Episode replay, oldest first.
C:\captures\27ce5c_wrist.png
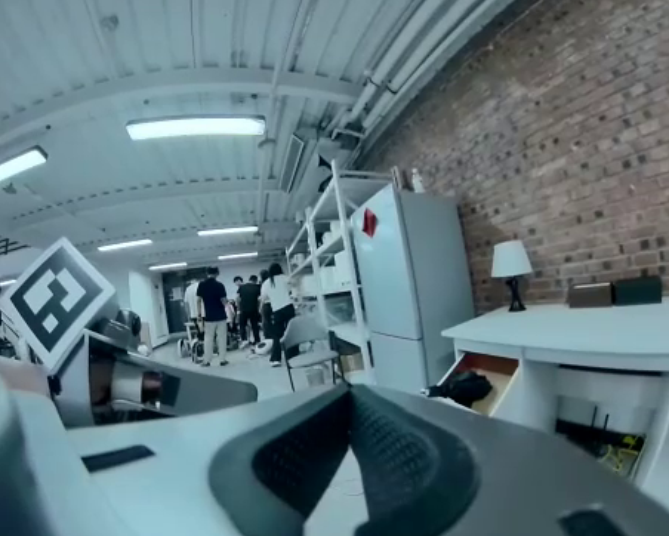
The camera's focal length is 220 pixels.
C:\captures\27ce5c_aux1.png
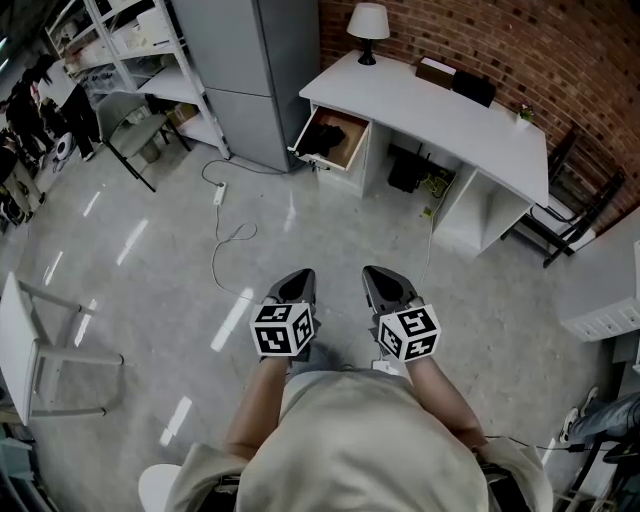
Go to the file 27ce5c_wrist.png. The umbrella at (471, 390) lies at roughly 0.70 meters from the camera.
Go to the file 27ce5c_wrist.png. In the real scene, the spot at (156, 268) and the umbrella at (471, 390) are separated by 6.38 meters, point to point.
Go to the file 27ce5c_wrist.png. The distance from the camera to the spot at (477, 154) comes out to 1.20 meters.
